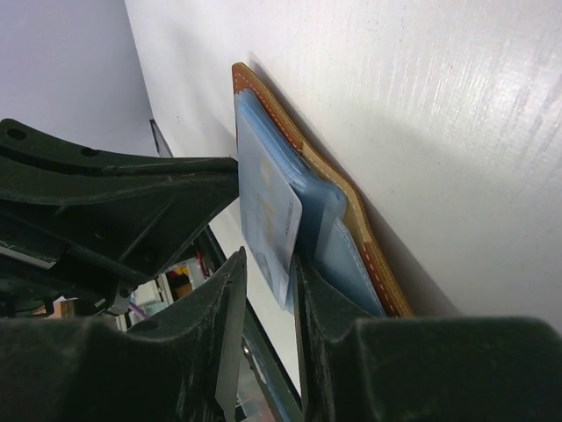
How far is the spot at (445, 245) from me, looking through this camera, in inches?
The camera sees the spot at (445, 245) at a depth of 3.2 in.

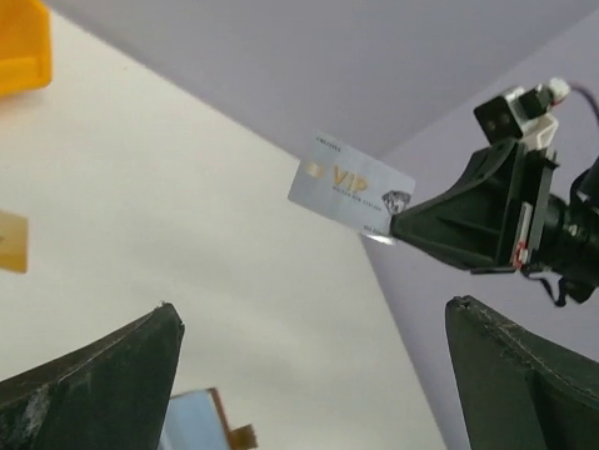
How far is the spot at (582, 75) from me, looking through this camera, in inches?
The camera sees the spot at (582, 75) at a depth of 32.5 in.

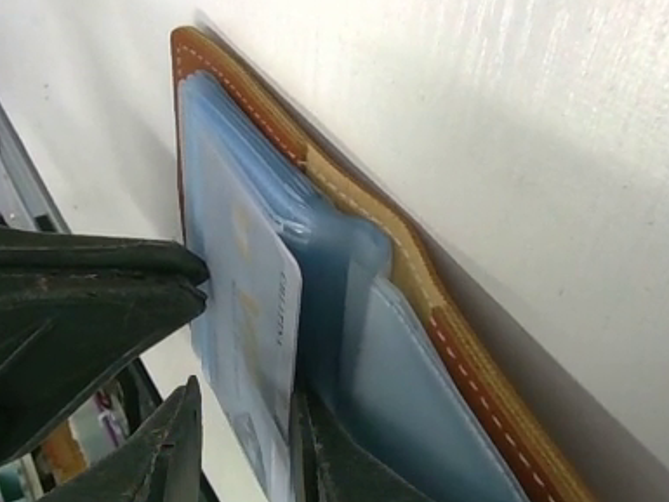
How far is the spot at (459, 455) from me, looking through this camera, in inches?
The camera sees the spot at (459, 455) at a depth of 4.0 in.

